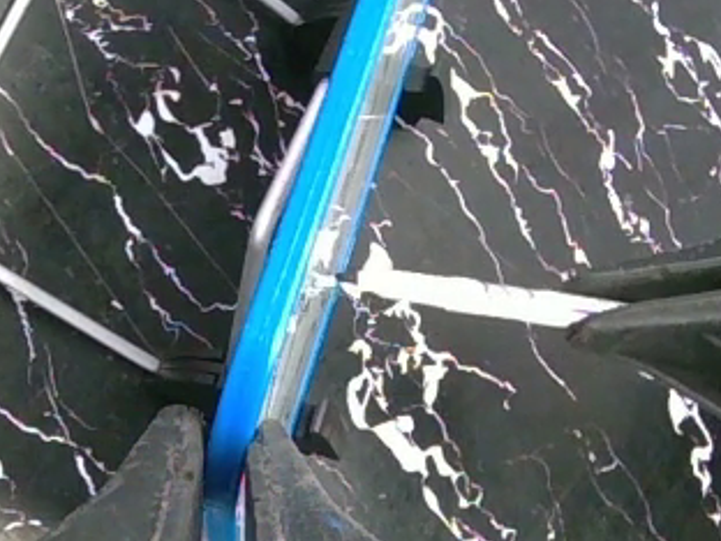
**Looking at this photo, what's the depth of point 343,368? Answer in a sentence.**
The z-distance from the camera to point 343,368 is 15.3 in.

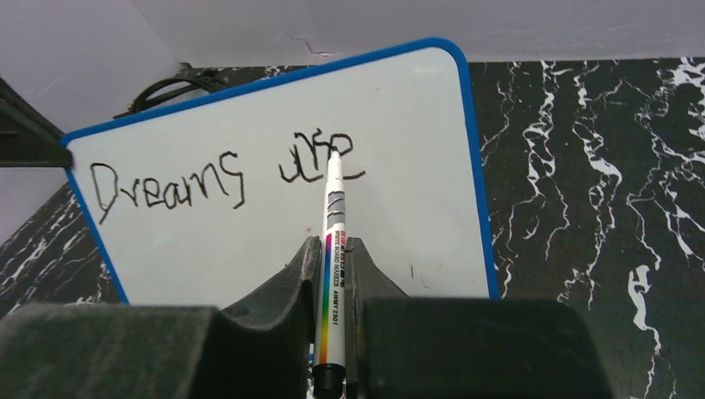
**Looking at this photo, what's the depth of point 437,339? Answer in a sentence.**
The z-distance from the camera to point 437,339 is 1.3 in.

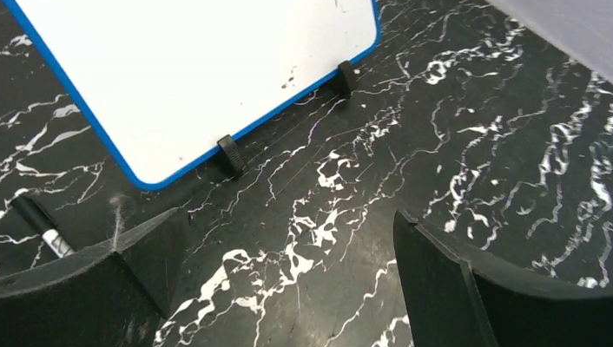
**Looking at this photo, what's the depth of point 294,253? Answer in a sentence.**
The z-distance from the camera to point 294,253 is 12.5 in.

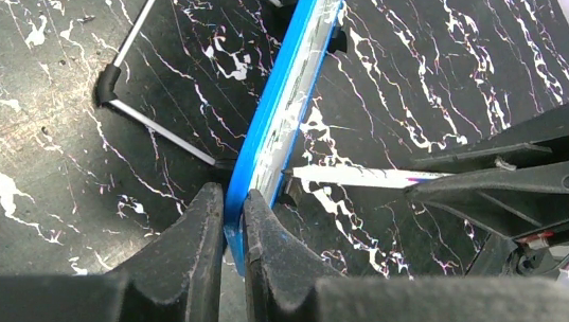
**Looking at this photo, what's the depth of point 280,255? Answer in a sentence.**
The z-distance from the camera to point 280,255 is 3.5 in.

